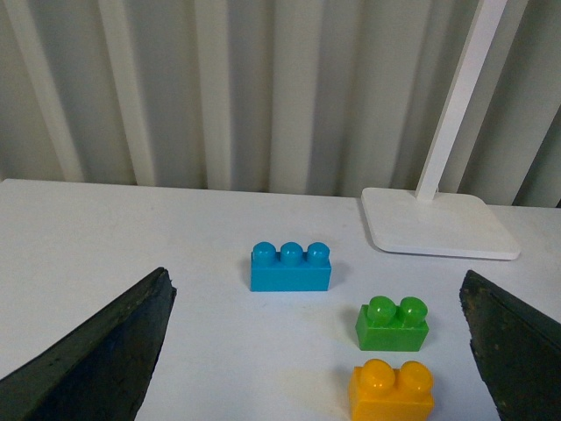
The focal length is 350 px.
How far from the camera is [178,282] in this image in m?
0.444

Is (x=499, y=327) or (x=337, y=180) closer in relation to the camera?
(x=499, y=327)

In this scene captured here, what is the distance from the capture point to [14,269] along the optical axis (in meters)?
0.449

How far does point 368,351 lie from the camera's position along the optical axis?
37.1cm

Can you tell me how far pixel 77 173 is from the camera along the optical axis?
675 millimetres

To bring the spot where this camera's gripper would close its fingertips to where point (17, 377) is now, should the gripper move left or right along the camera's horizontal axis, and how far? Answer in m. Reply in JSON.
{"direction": "left", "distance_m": 0.056}

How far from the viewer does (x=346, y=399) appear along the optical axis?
1.069 ft

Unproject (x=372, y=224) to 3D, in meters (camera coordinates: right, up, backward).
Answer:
(0.148, -0.013, -0.553)

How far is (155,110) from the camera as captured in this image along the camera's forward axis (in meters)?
0.615

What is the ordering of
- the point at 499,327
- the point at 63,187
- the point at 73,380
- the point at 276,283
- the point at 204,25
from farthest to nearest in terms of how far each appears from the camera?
the point at 63,187 > the point at 204,25 > the point at 276,283 > the point at 499,327 > the point at 73,380

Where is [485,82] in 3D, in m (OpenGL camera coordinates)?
(0.333, 0.215, -0.561)

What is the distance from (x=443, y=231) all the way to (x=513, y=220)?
0.197 metres

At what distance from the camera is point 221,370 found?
13.61 inches

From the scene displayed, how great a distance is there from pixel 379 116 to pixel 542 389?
587 millimetres

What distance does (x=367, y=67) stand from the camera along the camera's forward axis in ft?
1.897

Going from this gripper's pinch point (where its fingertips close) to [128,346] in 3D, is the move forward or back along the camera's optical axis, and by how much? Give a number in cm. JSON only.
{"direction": "back", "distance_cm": 2.6}

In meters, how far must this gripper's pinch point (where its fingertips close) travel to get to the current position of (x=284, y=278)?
0.327

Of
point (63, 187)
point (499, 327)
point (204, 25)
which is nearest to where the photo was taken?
point (499, 327)

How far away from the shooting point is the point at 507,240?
54.3 cm

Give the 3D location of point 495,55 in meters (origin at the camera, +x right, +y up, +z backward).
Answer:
(0.338, 0.250, -0.541)

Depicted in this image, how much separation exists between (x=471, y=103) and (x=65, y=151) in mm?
724

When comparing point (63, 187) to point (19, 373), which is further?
point (63, 187)

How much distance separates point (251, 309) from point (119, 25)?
0.465m

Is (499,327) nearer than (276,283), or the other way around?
(499,327)

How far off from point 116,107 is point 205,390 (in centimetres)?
51.9

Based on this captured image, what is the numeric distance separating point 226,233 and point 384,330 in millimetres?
281

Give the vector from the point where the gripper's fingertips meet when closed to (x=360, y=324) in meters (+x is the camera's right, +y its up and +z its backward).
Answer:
(0.077, -0.097, -0.272)
